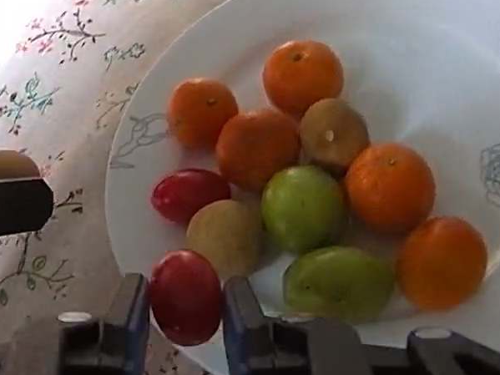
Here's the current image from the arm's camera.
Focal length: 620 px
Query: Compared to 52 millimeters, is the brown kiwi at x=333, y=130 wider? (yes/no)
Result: No
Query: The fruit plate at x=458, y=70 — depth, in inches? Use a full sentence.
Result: The fruit plate at x=458, y=70 is at a depth of 9.5 inches.
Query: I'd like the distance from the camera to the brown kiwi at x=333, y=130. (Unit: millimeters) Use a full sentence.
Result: Seen from the camera, the brown kiwi at x=333, y=130 lies at a depth of 218 millimeters.
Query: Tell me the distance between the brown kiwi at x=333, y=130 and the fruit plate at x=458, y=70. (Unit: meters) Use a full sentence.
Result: The straight-line distance between the brown kiwi at x=333, y=130 and the fruit plate at x=458, y=70 is 0.071 meters.
